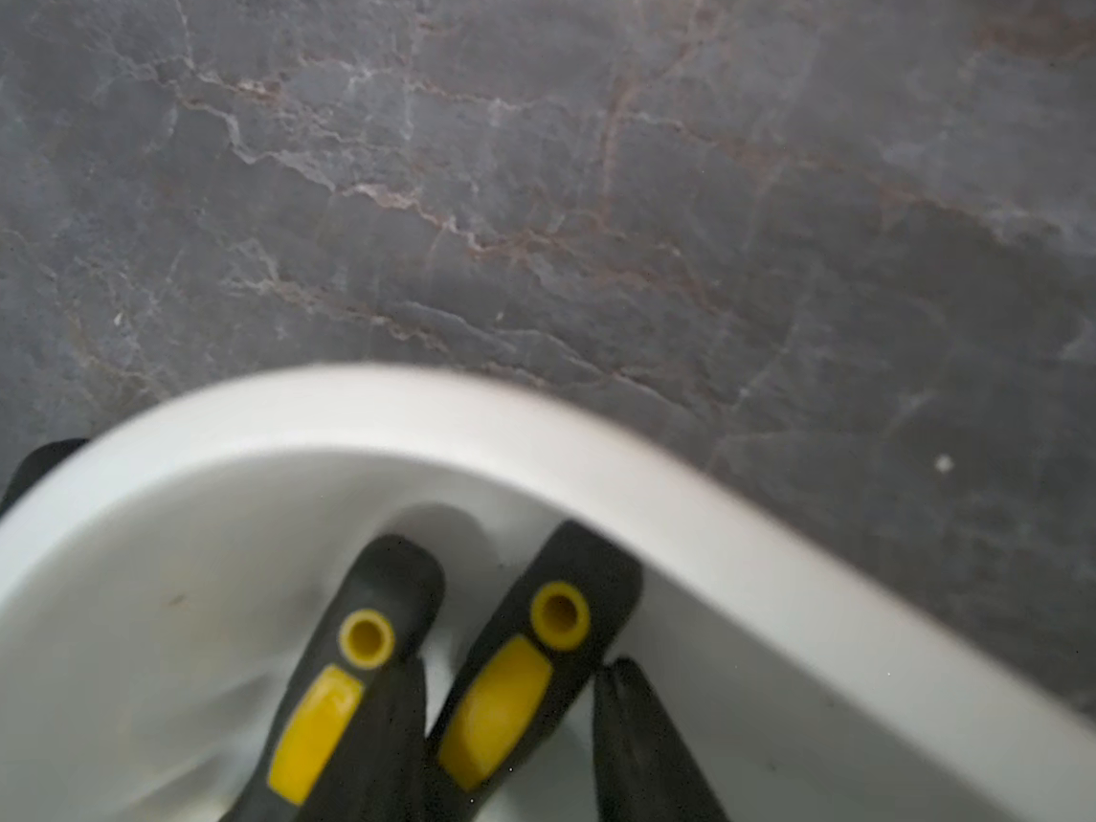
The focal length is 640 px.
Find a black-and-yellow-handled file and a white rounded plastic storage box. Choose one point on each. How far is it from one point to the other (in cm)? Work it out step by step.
Black-and-yellow-handled file: at (562, 612), depth ≈ 9.1 cm
White rounded plastic storage box: at (64, 737), depth ≈ 7.2 cm
Gap across the image ≈ 5.7 cm
Depth gap = 9.1 - 7.2 = 1.9 cm
Distance = sqrt(gap across the image^2 + depth gap^2) = sqrt(5.7^2 + 1.9^2) = 6.0 cm
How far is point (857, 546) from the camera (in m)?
0.094
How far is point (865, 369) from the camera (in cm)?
9.6
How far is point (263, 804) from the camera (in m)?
0.094
